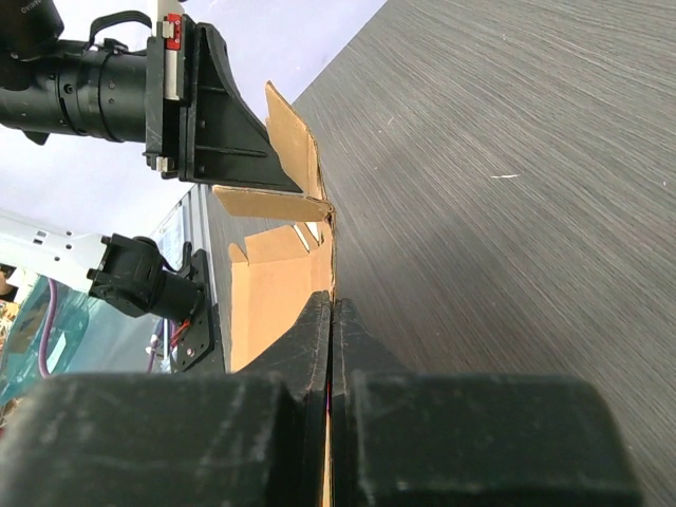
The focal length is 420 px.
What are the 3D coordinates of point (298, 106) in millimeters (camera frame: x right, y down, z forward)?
(-67, -238, 669)

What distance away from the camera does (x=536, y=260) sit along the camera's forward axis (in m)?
0.303

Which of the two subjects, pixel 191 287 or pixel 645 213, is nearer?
pixel 645 213

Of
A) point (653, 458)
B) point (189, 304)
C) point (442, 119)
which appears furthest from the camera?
point (189, 304)

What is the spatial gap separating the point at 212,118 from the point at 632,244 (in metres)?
0.288

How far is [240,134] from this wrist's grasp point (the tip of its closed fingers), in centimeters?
17.7

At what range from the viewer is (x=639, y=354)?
0.238 m

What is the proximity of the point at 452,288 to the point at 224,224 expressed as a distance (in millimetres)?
430

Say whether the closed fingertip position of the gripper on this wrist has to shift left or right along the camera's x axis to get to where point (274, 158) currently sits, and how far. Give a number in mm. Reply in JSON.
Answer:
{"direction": "left", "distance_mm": 43}

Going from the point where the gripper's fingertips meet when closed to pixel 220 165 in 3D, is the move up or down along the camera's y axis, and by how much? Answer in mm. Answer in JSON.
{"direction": "up", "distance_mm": 78}

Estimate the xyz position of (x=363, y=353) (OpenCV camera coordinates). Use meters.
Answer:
(0.005, 0.022, 0.091)

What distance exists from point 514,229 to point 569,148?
0.077 m

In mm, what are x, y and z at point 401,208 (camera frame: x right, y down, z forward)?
(63, -45, 417)

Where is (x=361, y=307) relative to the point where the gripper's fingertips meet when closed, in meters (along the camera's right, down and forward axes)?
(0.024, 0.034, 0.245)

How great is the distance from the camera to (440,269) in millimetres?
354

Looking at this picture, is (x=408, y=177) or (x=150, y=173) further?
(x=150, y=173)

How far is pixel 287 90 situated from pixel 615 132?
56.8 cm

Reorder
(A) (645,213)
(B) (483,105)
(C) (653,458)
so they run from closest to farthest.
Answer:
(C) (653,458) → (A) (645,213) → (B) (483,105)

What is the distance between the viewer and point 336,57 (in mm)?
656

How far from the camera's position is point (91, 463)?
3.0cm

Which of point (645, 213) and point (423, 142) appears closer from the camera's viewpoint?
point (645, 213)

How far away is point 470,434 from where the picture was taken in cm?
3.1

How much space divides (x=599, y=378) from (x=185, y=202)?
29.57 inches

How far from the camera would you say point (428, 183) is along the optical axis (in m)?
0.408

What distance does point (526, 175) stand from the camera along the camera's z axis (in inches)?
13.32

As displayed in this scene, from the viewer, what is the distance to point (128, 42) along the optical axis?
63.3cm

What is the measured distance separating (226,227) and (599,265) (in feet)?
1.694
